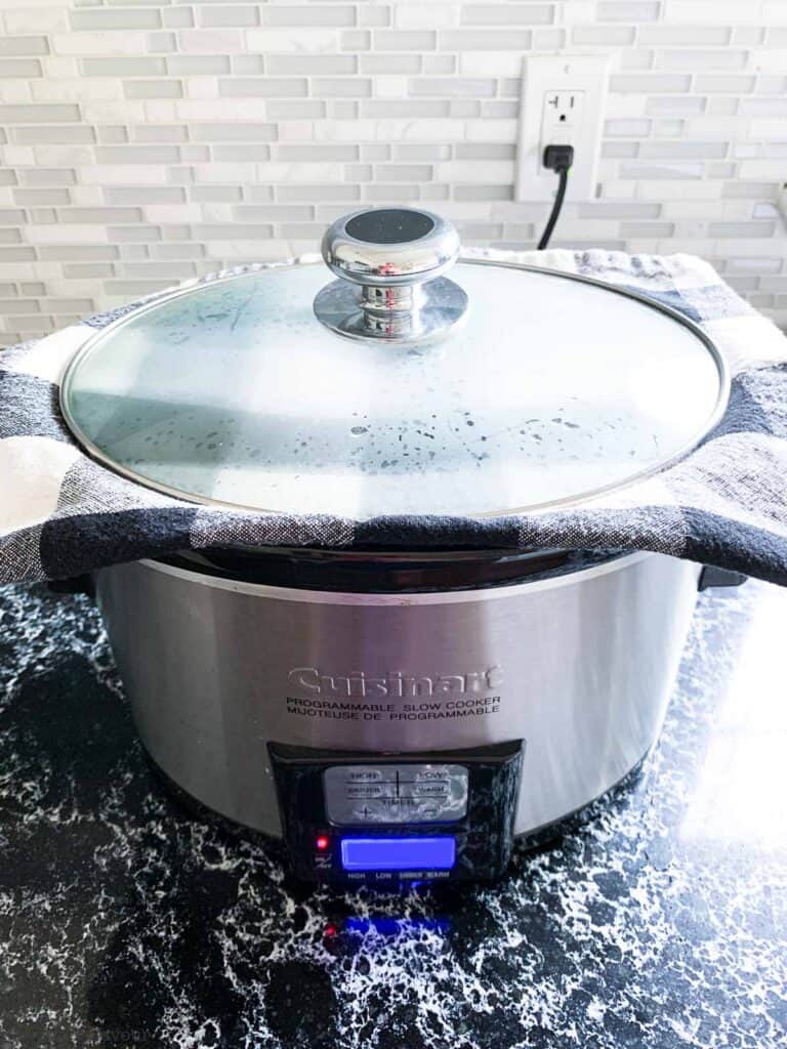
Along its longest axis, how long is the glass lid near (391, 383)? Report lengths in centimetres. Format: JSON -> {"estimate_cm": 33.9}
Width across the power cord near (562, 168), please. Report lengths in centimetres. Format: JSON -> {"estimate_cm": 0.7}
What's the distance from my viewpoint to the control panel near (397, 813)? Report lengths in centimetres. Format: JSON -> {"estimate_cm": 72.1}
